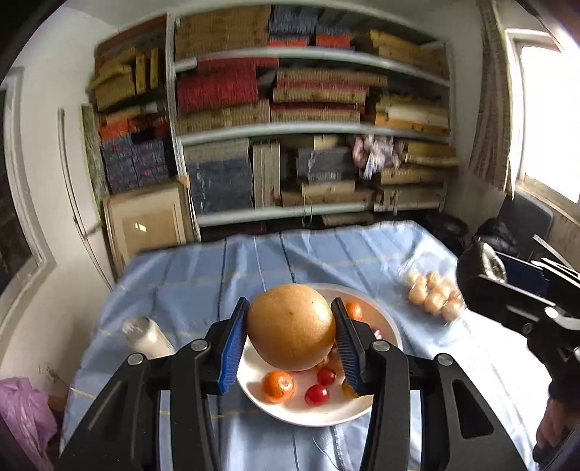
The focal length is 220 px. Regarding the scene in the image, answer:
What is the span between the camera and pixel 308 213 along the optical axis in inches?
53.75

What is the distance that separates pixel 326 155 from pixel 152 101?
4.201 ft

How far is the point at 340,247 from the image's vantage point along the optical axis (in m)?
0.592

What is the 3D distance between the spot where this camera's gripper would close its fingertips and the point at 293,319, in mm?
36

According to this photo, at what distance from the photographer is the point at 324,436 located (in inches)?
8.21

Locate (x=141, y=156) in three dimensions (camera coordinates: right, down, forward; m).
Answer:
(-0.962, -0.578, 1.102)

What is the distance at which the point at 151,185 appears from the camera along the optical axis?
1.139 m

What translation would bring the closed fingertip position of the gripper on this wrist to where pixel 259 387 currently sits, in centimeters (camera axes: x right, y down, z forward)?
(-4.5, 16.1, 13.5)

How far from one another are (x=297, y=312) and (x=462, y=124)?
1863 millimetres

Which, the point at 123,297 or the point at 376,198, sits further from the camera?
the point at 376,198

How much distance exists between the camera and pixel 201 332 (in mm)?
365

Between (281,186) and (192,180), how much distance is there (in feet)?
1.864

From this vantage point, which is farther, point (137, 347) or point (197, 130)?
point (197, 130)

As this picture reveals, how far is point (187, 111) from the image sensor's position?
3.003 feet

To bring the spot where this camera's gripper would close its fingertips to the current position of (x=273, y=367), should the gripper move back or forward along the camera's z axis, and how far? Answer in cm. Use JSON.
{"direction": "forward", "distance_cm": 17.1}

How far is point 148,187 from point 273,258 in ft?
3.518

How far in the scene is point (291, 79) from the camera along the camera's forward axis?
3.345 feet

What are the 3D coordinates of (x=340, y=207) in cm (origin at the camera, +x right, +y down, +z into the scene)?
(31.1, -25.0, 138.4)

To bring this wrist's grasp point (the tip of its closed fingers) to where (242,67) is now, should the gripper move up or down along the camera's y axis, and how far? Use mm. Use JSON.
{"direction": "up", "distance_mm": 934}

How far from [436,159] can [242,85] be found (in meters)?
1.292

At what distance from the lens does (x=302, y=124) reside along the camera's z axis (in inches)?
44.33

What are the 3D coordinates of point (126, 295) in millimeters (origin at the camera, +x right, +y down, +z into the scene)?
(-407, 121, 431)

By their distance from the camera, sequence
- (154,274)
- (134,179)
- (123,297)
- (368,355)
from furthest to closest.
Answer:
(134,179), (154,274), (123,297), (368,355)

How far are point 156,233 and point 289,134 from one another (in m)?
1.018

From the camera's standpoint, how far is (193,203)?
1.288 meters

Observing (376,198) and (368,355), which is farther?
(376,198)

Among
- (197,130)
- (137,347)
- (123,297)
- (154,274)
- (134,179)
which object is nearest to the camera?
(137,347)
